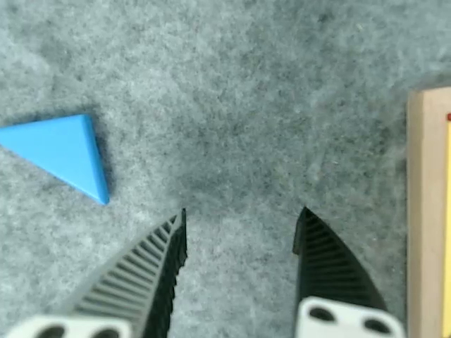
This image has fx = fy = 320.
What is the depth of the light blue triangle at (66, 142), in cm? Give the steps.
True span ≈ 2.4 cm
Opposite edges: (49, 172), (84, 114)
Span in pixels = √((84 − 49)² + (172 − 114)²) = 68 px
Distance = focal length × true span ÷ span in pixels = 320 × 2.4 ÷ 68 = 11.3 cm
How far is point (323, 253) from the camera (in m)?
0.096
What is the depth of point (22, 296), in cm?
13.1
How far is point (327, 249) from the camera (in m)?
0.098
